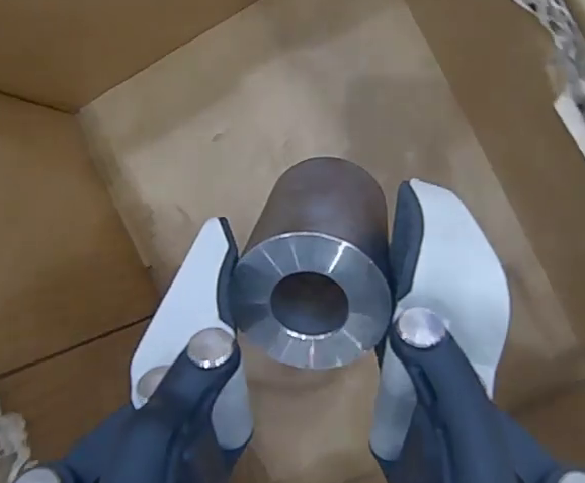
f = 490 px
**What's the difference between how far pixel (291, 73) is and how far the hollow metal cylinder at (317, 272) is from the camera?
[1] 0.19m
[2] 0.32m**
1

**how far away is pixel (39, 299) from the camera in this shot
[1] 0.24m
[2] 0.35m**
1

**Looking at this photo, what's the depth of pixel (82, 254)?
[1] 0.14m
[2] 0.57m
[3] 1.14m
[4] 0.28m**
4

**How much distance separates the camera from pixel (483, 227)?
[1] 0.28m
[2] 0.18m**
1

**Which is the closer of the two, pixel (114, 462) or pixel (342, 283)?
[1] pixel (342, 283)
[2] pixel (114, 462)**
2

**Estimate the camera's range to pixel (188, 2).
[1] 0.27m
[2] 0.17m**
1

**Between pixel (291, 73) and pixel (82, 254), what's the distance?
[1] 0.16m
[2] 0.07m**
1

